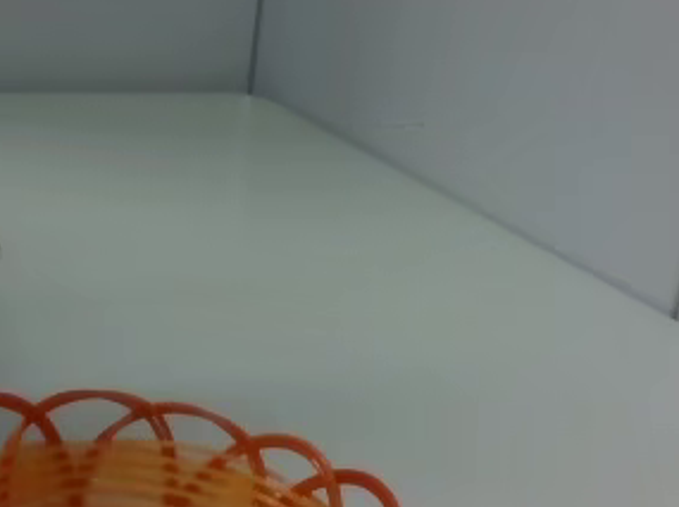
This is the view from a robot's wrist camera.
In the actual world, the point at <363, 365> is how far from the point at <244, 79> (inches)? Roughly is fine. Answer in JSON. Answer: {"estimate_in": 18}
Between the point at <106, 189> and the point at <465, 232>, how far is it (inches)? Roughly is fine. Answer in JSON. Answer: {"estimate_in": 7}
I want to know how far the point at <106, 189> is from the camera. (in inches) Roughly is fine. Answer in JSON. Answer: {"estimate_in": 28}
